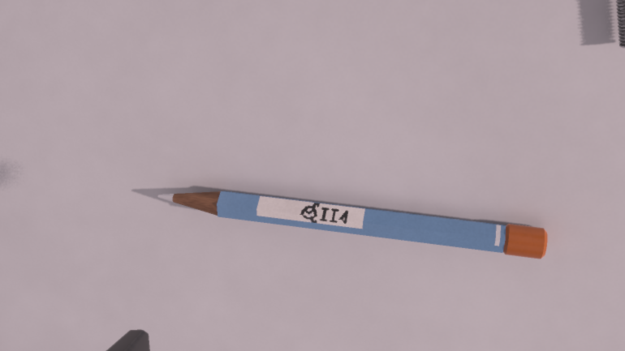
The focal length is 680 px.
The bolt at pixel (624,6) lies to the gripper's right.
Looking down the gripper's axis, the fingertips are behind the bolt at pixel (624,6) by 6.4 centimeters.
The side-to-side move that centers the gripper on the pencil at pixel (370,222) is 0.3 centimeters left.
